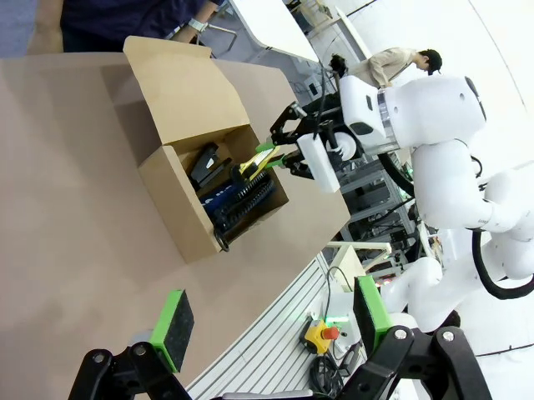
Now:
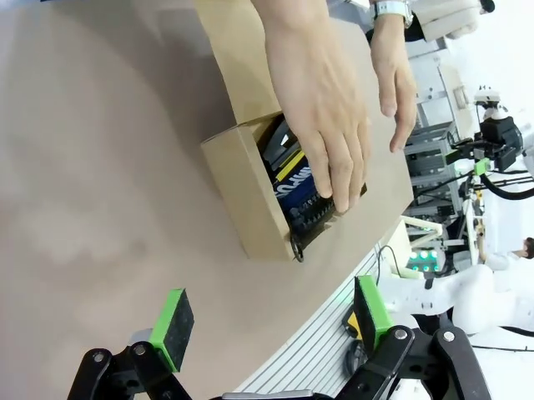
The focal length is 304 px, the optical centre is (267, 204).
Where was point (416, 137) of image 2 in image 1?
[362, 172]
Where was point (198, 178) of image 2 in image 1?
[137, 194]
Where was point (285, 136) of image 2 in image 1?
[210, 160]
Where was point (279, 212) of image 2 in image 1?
[202, 211]
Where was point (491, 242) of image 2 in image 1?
[450, 255]
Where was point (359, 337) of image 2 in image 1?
[320, 354]
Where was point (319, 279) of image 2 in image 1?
[259, 285]
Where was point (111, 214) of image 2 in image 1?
[67, 219]
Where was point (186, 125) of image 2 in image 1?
[126, 153]
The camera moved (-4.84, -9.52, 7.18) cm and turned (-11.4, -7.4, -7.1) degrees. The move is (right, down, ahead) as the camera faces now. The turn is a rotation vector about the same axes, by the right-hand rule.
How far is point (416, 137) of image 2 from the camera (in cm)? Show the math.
Same point in image 1: (362, 172)
Lens distortion: too large to triangulate
Estimated depth ≈ 245.9 cm
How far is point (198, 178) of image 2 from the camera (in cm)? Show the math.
Same point in image 1: (137, 194)
Lens distortion: too large to triangulate
Estimated depth ≈ 39.2 cm
